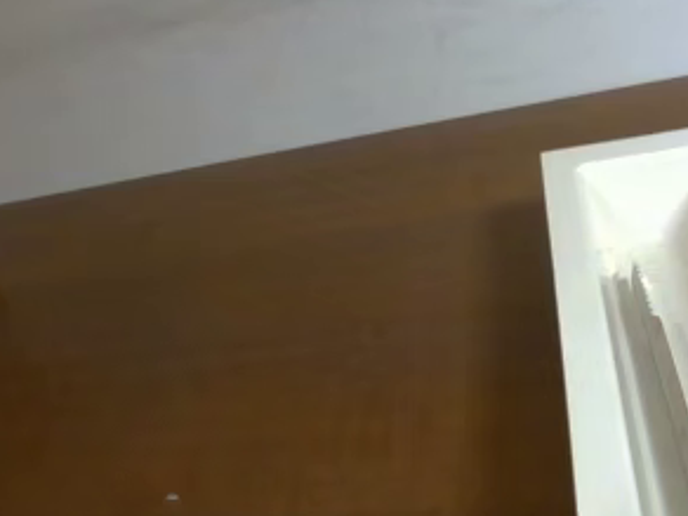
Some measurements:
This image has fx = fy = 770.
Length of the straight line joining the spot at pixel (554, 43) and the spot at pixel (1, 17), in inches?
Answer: 17.2 in.
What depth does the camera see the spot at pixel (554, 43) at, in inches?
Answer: 22.2 in.
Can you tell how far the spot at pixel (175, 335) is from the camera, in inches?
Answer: 17.8 in.
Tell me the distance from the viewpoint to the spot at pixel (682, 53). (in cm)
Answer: 55.0 cm.
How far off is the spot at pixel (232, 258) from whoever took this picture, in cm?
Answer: 51.5 cm.
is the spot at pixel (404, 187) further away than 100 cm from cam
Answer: Nope.
